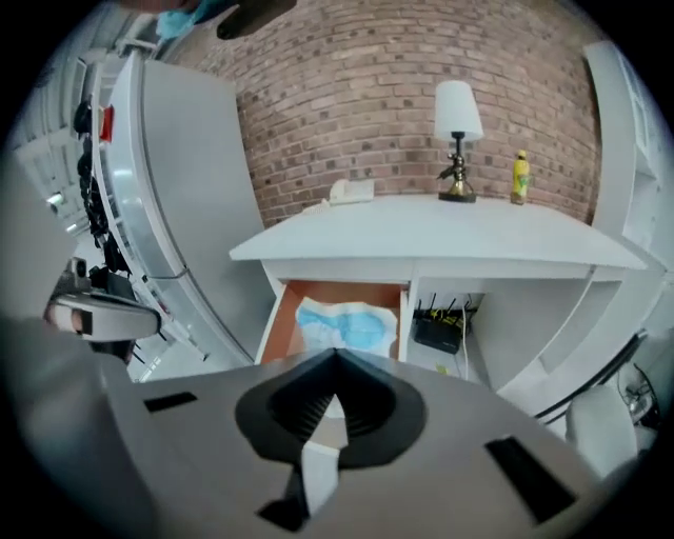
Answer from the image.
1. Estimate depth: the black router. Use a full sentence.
The black router is at a depth of 0.816 m.
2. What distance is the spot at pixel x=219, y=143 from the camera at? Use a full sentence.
The camera is separated from the spot at pixel x=219, y=143 by 0.474 m.
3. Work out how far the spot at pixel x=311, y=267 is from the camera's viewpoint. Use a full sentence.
From the lens, the spot at pixel x=311, y=267 is about 0.303 m away.
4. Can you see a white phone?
Yes.
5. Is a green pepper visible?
No.
